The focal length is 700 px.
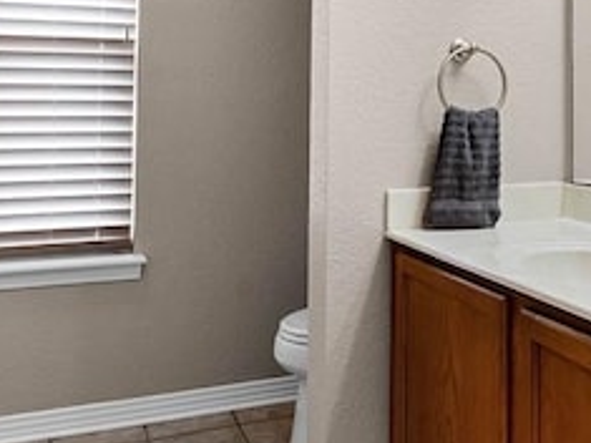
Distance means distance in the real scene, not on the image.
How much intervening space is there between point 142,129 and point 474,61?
4.31 ft

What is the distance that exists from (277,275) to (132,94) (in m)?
0.90

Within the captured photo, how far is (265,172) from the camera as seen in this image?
279cm

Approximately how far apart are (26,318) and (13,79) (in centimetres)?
84

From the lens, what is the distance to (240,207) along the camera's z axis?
2.78 m

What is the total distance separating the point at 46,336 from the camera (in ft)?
8.62

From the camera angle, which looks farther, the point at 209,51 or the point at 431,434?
the point at 209,51

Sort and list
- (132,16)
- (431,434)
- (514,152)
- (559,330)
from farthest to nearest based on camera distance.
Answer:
(132,16), (514,152), (431,434), (559,330)

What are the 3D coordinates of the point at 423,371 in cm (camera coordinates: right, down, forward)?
(31, 35, 165)

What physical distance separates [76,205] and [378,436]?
1.40 m

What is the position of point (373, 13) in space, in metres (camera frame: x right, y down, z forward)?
(0.20, -0.53, 1.74)

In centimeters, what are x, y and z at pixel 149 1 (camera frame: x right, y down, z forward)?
(-53, -82, 260)

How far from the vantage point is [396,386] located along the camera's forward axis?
5.89ft

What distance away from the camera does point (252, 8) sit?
2.71m

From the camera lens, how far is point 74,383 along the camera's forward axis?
8.76 ft

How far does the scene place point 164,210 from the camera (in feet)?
8.87

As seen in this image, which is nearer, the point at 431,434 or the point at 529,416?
the point at 529,416

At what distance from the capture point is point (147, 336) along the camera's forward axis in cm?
273

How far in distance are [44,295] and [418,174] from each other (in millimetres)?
1499

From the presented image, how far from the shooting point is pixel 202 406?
2792mm

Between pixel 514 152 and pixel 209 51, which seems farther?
pixel 209 51

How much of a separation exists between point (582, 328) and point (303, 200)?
179 centimetres

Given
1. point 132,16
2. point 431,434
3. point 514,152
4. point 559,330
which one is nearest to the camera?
point 559,330
